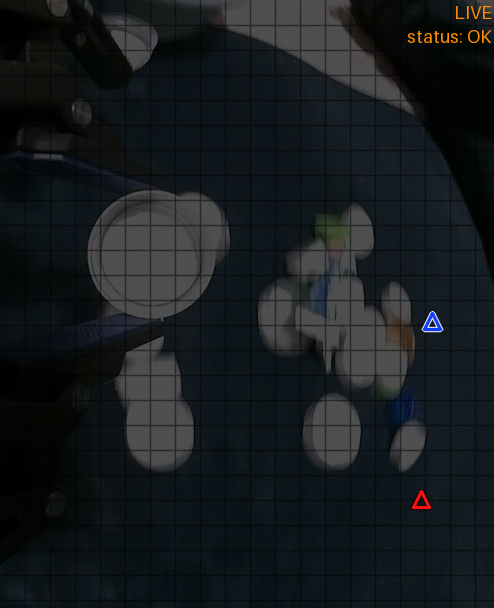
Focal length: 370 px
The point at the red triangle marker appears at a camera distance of 0.256 m.
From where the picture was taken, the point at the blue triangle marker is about 0.353 m away.
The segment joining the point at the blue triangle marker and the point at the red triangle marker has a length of 0.182 m.
